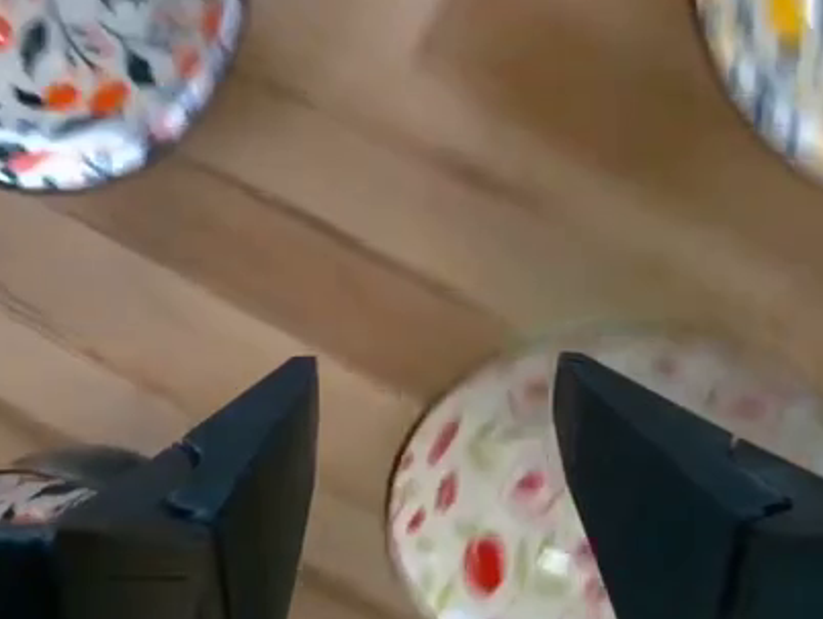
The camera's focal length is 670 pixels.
Expressed in the hand's own frame, the displacement to the green-and-red speckled bowl at (484,494) is 26 millimeters to the right, 104 millimeters down and 98 millimeters forward.
In the wrist camera view, aligning the jaws with the red-flowered bowl at (21,39) takes a move of 115 millimeters to the left and 50 millimeters up.
In the gripper's forward direction, the gap from the tips to the red-flowered bowl at (21,39) measures 106 millimeters.
